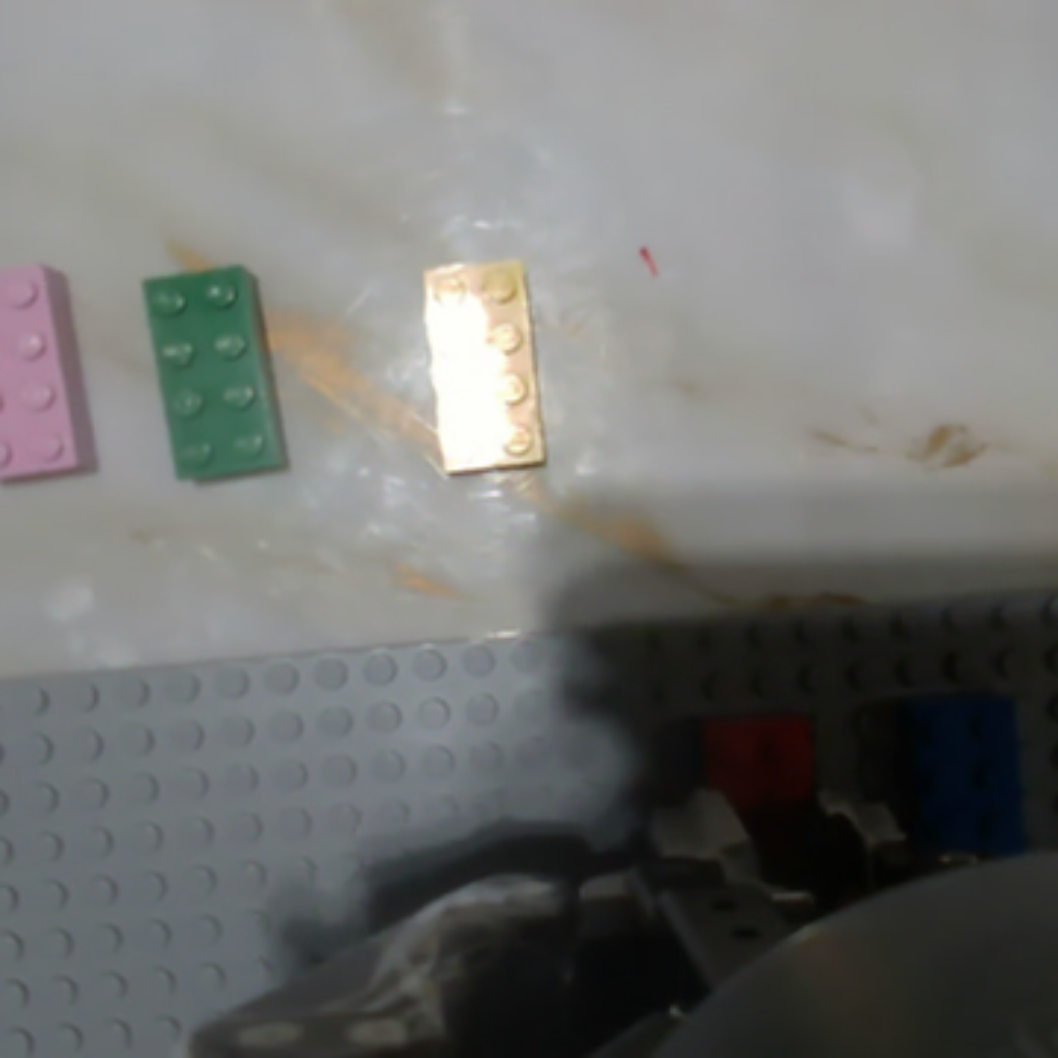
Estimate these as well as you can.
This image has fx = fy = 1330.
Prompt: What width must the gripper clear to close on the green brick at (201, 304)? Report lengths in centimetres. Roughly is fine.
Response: roughly 2 cm

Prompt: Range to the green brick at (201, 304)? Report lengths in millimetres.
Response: roughly 209 mm

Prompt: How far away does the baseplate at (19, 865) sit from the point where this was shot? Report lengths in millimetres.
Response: roughly 217 mm

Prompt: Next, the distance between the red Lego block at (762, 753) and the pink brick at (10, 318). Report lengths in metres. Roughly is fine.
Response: roughly 0.14 m

